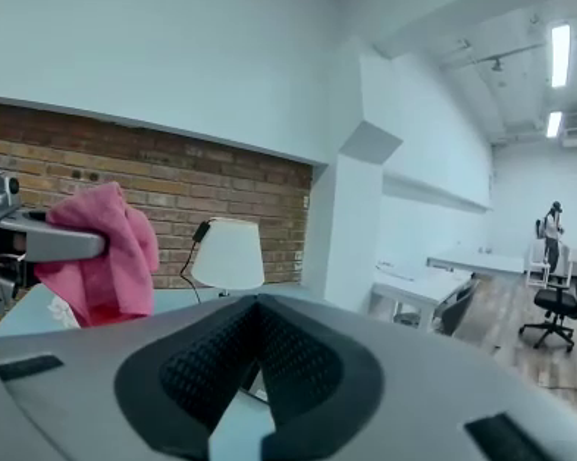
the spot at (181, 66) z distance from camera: 62 centimetres
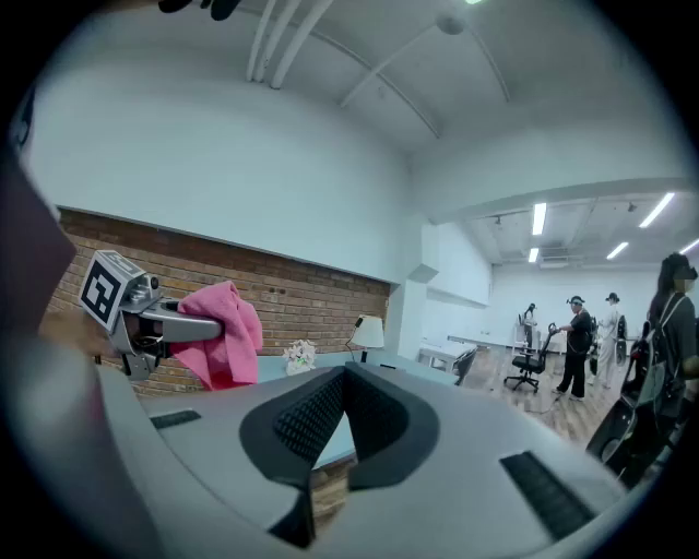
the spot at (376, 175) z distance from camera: 139 centimetres
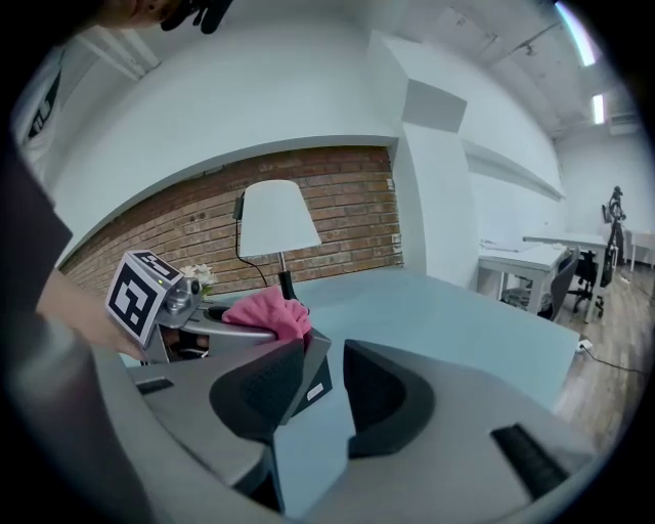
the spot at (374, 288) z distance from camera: 55 centimetres
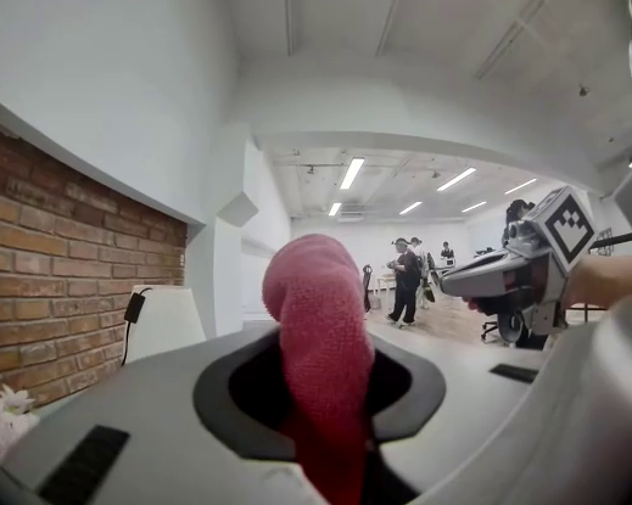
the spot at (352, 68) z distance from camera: 116 centimetres
